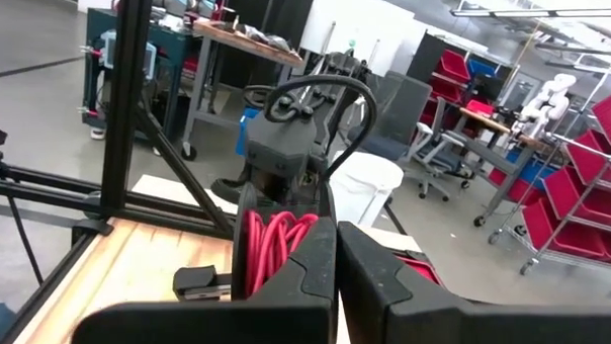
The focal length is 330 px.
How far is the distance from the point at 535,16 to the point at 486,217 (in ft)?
10.929

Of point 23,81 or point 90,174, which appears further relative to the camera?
point 23,81

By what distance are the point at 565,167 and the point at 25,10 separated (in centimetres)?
711.4

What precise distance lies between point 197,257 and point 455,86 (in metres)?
4.716

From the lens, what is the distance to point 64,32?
14.753ft

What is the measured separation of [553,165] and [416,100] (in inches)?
53.67

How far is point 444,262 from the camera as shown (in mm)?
2483

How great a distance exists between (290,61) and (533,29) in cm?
455.4

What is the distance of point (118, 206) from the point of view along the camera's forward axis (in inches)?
24.78

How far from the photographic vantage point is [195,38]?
7.527 feet

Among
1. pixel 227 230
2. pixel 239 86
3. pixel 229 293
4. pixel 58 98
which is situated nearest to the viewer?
pixel 229 293

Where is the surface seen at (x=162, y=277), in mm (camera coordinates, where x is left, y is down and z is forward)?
(240, 177, 542)

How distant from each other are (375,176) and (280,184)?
162.5cm

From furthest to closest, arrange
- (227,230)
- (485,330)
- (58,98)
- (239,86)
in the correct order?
(239,86), (58,98), (227,230), (485,330)

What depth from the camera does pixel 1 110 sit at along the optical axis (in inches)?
89.58

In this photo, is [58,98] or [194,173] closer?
[194,173]

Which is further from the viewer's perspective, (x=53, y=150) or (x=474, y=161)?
(x=474, y=161)

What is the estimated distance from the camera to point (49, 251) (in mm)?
1406

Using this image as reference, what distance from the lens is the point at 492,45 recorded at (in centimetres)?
515.6

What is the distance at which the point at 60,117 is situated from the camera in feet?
8.058

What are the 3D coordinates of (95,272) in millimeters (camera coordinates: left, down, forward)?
(332, 159, 510)

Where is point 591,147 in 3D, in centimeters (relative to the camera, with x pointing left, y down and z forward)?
(-219.9, -19.0, 249.9)

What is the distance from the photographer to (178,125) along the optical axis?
8.857ft
